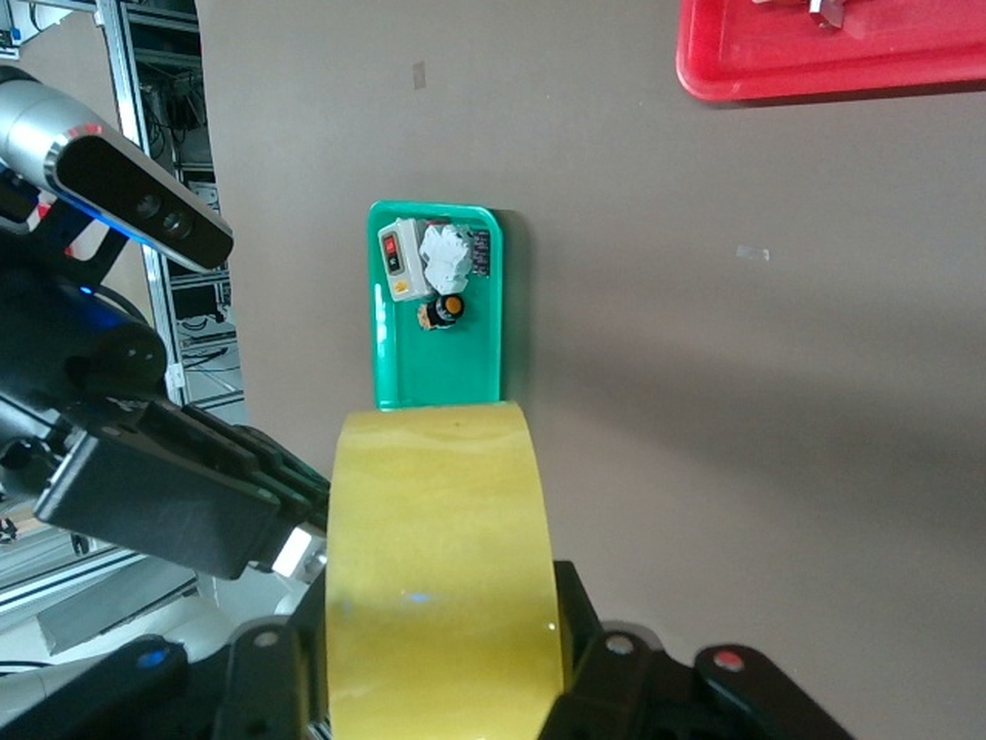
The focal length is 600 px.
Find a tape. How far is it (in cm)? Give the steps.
Location: (442, 646)
Endpoints: (326, 580), (553, 569)
Span in the image = sqrt((553 - 326)^2 + (580 - 569)^2) = 227 px
Actual span ≈ 4.9 cm
Depth = focal length * actual span / span in the image = 600 * 4.9 / 227 = 13.0 cm
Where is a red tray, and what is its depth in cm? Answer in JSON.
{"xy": [744, 50], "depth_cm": 46.8}
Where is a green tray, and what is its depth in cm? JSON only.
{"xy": [442, 366], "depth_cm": 83.2}
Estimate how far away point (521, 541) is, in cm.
13.1
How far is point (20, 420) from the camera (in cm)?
20.0
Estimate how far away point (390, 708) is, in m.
0.123
